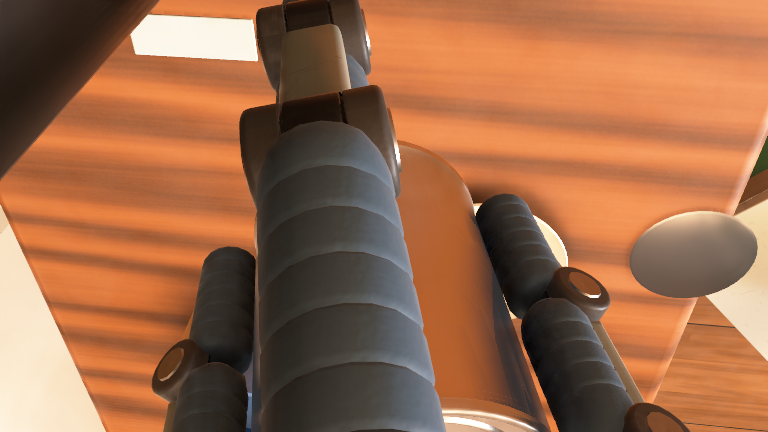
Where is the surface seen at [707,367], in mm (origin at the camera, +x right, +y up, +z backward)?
(794, -372, -1698)

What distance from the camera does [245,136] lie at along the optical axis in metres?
0.08

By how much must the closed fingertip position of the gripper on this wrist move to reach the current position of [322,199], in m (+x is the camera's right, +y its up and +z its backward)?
(0.001, -0.003, 0.107)

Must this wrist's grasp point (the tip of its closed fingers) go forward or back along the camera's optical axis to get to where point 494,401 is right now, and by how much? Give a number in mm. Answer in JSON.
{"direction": "back", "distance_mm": 46}

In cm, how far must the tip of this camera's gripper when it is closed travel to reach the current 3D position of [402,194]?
1.2

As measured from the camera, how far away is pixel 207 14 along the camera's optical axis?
0.39 meters

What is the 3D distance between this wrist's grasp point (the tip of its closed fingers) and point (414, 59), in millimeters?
236

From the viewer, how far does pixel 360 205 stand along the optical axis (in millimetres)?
70

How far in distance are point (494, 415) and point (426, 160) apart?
0.08 m

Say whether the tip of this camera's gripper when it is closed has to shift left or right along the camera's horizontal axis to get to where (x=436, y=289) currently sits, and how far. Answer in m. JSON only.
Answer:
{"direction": "right", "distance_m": 0.019}

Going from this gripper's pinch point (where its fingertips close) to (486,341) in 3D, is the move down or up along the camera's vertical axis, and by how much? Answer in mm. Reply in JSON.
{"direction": "down", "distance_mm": 31}

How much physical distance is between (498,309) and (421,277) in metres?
0.02

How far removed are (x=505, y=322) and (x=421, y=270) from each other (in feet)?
0.08

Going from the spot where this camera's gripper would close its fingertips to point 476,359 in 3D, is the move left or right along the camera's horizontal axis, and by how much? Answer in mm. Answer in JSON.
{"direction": "right", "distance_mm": 26}

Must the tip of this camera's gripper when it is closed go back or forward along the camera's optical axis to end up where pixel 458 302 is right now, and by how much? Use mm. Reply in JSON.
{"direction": "back", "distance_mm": 27}

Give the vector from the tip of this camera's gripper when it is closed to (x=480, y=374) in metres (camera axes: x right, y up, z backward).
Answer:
(0.026, -0.036, 0.041)

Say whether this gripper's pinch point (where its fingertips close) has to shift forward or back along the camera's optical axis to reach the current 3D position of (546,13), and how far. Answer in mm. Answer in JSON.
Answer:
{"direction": "forward", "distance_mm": 193}

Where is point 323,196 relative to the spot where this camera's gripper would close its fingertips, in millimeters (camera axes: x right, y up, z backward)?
(1, -3, 107)

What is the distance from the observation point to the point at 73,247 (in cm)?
53.1

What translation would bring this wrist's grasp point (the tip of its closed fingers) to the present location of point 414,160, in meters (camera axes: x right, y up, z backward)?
(0.016, 0.011, -0.013)
